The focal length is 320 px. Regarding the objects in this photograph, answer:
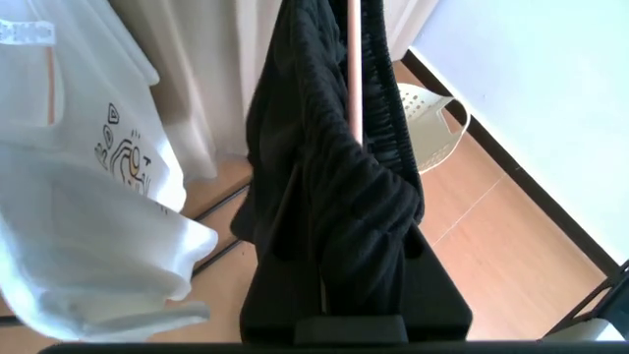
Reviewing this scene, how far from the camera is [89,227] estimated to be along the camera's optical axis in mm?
322

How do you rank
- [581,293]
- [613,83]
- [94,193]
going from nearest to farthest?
[94,193], [613,83], [581,293]

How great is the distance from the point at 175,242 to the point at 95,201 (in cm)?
26.8

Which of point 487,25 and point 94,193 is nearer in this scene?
point 94,193

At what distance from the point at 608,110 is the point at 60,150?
4.857 feet

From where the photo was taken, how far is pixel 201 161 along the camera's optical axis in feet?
3.85

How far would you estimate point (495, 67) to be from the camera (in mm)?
1313

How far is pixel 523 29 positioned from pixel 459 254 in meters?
0.90

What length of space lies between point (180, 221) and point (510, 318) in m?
1.34

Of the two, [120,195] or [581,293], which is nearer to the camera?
[120,195]

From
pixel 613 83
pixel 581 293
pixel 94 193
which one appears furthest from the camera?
pixel 581 293

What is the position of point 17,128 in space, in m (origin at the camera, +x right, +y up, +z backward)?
(-0.234, 0.037, -0.254)

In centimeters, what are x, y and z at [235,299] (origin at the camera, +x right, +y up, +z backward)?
(-28.1, -46.0, -118.4)

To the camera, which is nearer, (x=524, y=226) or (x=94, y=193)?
(x=94, y=193)

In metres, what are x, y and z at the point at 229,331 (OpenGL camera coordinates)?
(-0.295, -0.564, -1.147)

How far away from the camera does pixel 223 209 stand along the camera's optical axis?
131.3 cm

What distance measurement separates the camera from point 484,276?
4.372ft

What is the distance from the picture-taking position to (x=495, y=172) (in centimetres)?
155.0

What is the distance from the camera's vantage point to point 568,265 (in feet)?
4.62

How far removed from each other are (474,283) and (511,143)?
2.130ft

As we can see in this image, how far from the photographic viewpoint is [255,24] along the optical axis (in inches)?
31.53

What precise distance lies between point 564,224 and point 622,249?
0.20 meters

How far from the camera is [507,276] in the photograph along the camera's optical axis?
1347mm
